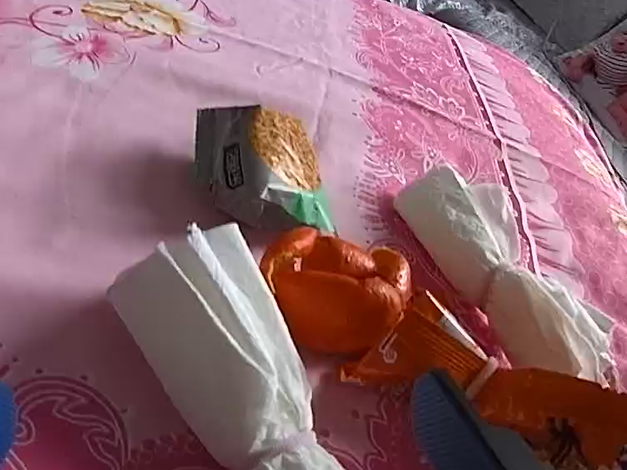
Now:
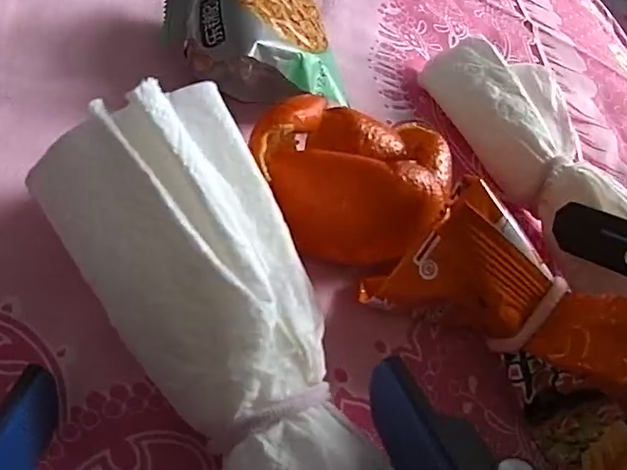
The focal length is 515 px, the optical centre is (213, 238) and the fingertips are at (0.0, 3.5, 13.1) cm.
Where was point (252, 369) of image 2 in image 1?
[261, 418]
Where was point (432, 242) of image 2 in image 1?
[392, 336]
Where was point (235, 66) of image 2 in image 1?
[250, 203]
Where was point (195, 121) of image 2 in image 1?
[224, 254]
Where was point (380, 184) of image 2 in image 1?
[353, 295]
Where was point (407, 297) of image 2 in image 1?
[375, 376]
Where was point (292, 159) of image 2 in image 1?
[291, 277]
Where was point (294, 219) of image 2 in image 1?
[291, 320]
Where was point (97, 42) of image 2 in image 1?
[140, 174]
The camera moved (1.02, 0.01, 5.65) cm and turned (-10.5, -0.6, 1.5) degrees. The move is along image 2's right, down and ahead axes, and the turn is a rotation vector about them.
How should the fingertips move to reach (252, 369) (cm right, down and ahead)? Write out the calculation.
Same point in image 1: (261, 418)
Lens distortion: too large to triangulate
Estimated depth ~ 9.9 cm
Right of the camera = (x - centre x) * depth / focal length = (252 - 213) * 9.9 / 515 = 0.7 cm
Down from the camera = (y - centre y) * depth / focal length = (369 - 238) * 9.9 / 515 = 2.5 cm
From the fingertips = (right, down, depth) - fingertips = (0.7, 2.5, 9.9) - (0.0, 3.5, 13.1) = (0.7, -1.0, -3.2) cm
Would closing now pinch that exact spot? maybe
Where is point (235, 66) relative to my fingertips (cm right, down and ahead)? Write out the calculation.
Same point in image 1: (250, 203)
Lens distortion: too large to triangulate
Estimated depth ~ 15.9 cm
Right of the camera ~ 0.7 cm
Down from the camera ~ -5.5 cm
From the fingertips = (right, down, depth) - fingertips = (0.7, -5.5, 15.9) - (0.0, 3.5, 13.1) = (0.7, -9.0, 2.8) cm
Would closing now pinch that exact spot? no
